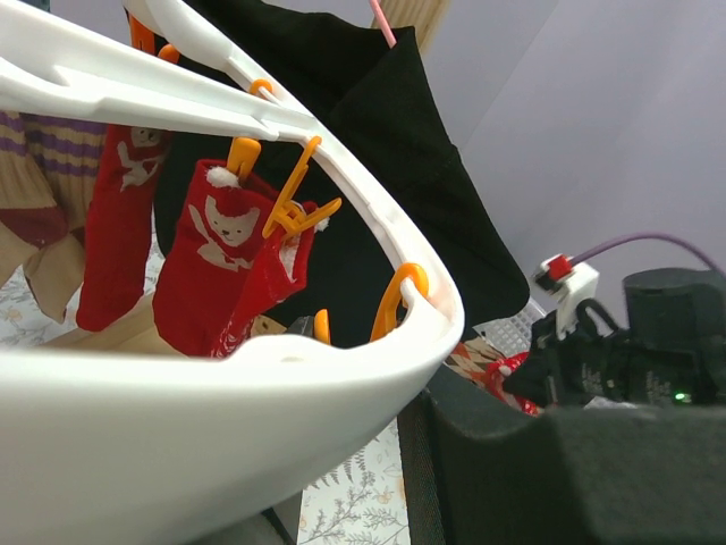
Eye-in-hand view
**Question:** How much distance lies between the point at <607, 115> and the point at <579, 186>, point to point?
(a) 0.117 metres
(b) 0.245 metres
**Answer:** (a) 0.117 metres

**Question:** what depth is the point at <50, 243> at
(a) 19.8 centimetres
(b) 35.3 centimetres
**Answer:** (b) 35.3 centimetres

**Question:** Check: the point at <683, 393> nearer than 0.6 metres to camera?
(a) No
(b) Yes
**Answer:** (b) Yes

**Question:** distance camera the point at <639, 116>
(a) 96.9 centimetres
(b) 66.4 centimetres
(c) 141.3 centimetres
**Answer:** (b) 66.4 centimetres

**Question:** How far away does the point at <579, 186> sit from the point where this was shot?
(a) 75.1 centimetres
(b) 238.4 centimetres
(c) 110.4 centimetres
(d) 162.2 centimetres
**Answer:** (a) 75.1 centimetres

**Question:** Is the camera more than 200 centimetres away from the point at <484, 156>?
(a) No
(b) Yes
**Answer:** (a) No

